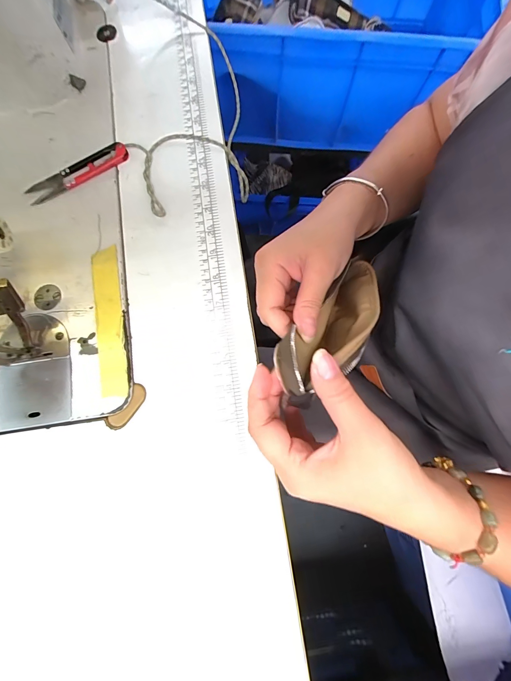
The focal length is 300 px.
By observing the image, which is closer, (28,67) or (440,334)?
(440,334)

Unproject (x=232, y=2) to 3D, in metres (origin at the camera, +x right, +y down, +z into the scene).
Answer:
(-0.039, -0.568, 0.507)

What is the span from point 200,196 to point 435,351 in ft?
0.85

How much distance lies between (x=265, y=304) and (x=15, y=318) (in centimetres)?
21.0

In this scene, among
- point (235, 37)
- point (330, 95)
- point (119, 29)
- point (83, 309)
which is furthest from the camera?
point (330, 95)

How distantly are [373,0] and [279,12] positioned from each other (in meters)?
0.20

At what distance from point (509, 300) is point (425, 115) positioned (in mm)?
243

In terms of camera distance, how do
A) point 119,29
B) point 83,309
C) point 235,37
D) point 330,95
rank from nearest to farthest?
1. point 83,309
2. point 119,29
3. point 235,37
4. point 330,95

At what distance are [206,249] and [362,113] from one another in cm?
44.7

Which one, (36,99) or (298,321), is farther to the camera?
(36,99)

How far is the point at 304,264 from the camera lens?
0.24m

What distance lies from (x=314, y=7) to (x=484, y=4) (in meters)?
0.26

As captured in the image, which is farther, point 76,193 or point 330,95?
point 330,95

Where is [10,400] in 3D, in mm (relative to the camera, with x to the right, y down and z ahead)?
(-214, 52, 264)

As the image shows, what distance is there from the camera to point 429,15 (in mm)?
614

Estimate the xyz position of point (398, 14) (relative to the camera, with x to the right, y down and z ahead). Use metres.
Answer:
(0.292, -0.665, 0.617)

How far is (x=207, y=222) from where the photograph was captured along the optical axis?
29.6 cm

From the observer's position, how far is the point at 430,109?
0.31 metres

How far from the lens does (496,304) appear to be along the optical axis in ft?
0.64

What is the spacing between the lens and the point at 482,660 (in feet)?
1.67

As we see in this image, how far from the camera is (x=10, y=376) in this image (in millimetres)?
268

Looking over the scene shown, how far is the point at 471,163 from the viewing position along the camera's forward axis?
0.21 metres

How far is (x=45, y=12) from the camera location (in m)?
0.28
